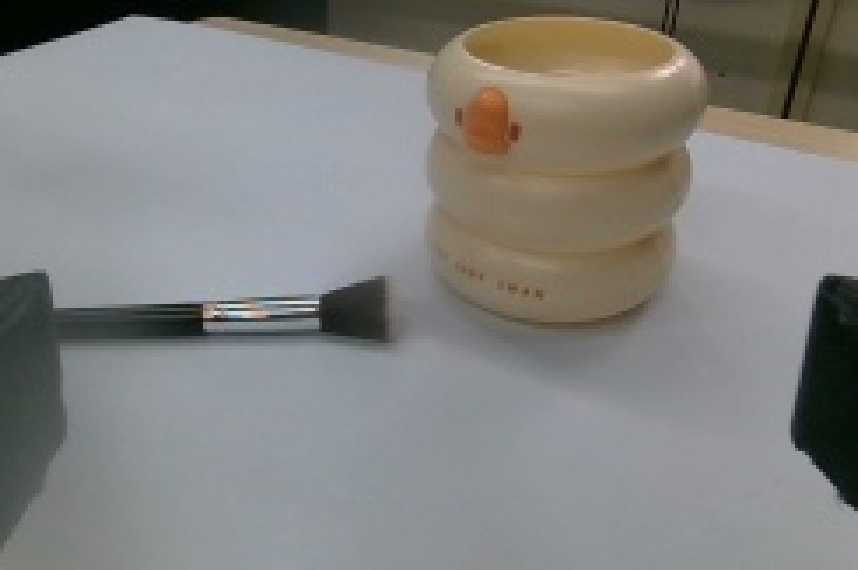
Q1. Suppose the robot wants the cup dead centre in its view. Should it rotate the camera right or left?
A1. Right

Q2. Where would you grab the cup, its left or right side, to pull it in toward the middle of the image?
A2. Left

